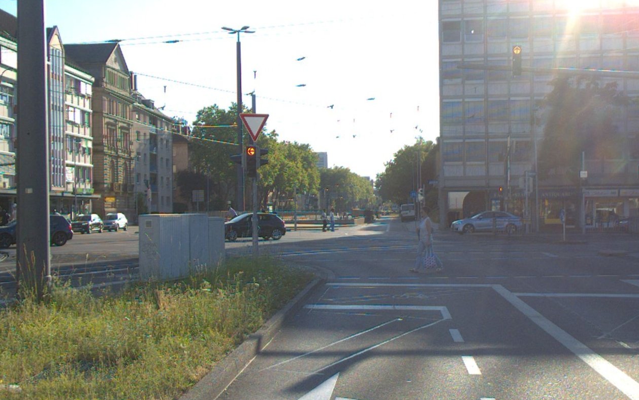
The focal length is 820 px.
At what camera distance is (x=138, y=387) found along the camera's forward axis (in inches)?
261

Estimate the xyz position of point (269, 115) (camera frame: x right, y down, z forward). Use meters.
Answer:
(-1.36, -2.22, 22.75)

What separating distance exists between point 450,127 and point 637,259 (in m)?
41.5

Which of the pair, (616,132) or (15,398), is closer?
(15,398)

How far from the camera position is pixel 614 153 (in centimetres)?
6722

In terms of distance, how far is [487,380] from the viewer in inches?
293

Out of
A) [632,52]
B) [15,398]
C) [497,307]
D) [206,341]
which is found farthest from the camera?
[632,52]

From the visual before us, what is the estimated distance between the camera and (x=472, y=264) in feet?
76.5

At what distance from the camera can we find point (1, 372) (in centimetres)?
754

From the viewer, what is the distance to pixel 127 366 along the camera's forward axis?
7370 millimetres

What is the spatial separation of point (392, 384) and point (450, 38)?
199 ft

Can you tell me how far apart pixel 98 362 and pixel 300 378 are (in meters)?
2.01

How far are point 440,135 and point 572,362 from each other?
58016mm

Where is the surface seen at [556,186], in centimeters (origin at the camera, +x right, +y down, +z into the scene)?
(1823, -98, 6208)

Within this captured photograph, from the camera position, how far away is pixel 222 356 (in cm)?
808

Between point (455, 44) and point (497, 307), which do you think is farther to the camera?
point (455, 44)

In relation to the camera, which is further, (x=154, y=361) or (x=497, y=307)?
(x=497, y=307)

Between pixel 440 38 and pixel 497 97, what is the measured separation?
21.1 feet

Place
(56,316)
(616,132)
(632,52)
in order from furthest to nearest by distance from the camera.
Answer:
1. (632,52)
2. (616,132)
3. (56,316)

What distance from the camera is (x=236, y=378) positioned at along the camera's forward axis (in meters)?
7.55

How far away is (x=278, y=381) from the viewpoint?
7.40 m

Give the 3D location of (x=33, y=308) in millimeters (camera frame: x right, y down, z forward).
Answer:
(-3412, 1234, 10055)

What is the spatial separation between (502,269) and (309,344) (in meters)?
12.6
